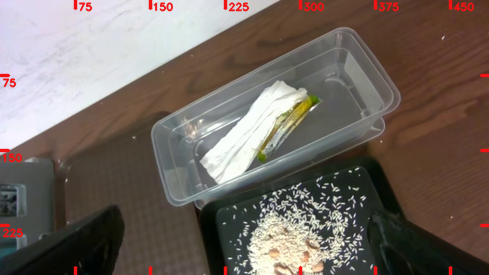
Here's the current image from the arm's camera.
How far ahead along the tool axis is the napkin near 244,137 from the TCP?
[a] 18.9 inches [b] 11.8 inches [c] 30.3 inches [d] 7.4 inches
b
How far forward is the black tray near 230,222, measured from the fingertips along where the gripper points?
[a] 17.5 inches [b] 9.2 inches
b
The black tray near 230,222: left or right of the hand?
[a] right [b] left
b
